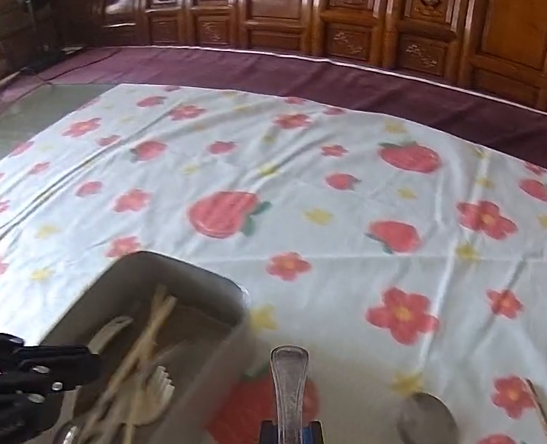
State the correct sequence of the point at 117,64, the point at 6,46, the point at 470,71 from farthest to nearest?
the point at 6,46, the point at 117,64, the point at 470,71

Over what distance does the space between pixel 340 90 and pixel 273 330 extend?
0.818 metres

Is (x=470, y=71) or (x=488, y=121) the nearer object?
(x=488, y=121)

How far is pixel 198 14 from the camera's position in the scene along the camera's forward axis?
55.85 inches

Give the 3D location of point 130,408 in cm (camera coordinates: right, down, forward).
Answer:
(-10.2, 12.6, 27.3)

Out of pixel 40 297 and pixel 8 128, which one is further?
pixel 8 128

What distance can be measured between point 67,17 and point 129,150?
160.2 cm

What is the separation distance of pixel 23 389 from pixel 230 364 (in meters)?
0.139

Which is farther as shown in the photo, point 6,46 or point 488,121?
point 6,46

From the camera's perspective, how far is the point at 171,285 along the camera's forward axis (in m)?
0.338

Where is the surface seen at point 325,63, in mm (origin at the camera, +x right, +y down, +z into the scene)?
(140, -458, 1181)

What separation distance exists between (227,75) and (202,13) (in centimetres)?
46.2

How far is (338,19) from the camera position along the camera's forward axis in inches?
47.35

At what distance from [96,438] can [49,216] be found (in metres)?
0.312

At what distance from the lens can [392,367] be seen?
29.7 centimetres

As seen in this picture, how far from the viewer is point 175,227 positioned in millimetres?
438

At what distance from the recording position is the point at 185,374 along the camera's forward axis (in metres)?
0.296

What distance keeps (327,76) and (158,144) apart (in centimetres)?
64.6

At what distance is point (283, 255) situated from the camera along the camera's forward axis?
39.6 centimetres

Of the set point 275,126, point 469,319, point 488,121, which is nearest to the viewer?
point 469,319

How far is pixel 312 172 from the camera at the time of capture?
50.6 centimetres

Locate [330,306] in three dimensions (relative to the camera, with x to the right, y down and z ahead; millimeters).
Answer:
(46, 68, 347)

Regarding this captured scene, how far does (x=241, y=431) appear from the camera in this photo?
26.3cm
